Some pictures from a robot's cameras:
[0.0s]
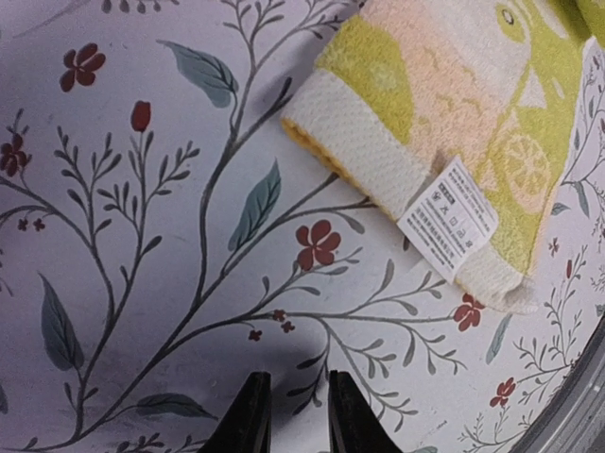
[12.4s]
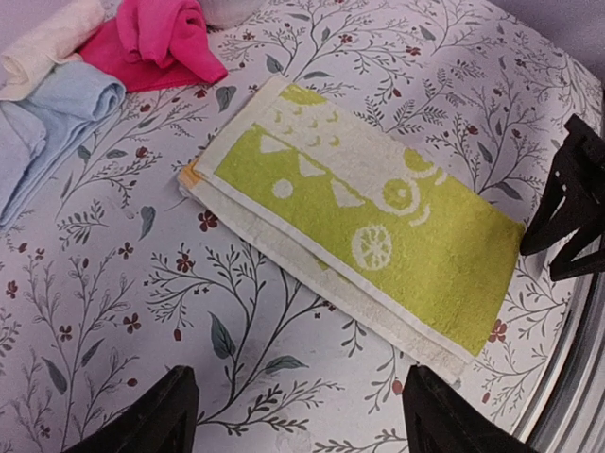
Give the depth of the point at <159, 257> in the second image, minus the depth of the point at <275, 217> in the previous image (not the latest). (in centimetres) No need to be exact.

12 cm.

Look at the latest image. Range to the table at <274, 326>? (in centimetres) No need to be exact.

Around 20 cm.

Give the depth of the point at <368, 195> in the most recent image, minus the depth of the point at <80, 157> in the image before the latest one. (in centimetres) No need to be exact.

14 cm.

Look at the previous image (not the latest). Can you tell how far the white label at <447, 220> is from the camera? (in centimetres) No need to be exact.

Around 10 cm.

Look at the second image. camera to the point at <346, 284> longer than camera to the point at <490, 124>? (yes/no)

No.

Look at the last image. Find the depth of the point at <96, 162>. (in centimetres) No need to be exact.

Around 25 cm.

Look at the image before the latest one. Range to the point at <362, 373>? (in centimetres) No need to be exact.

Around 10 cm.

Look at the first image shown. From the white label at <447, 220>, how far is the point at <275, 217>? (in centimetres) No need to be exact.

Around 5 cm.

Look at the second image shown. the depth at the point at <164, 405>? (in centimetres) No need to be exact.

Around 7 cm.

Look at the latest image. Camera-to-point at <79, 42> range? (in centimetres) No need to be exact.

Around 27 cm.

